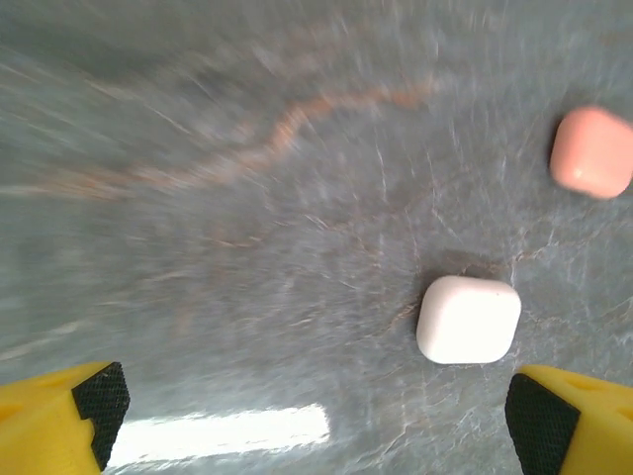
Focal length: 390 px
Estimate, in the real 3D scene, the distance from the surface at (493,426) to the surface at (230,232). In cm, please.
From the surface at (493,426) to the surface at (230,232) it is 20.8cm.
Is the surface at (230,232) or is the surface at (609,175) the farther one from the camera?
Of the pair the surface at (230,232) and the surface at (609,175), the one farther out is the surface at (609,175).
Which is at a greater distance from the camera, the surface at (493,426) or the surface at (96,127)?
For the surface at (493,426) versus the surface at (96,127), the deeper object is the surface at (493,426).
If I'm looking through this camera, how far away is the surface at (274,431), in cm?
The camera's distance to the surface at (274,431) comes out to 17.5cm.
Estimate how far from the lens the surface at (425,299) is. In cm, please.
From the lens, the surface at (425,299) is about 19.7cm away.
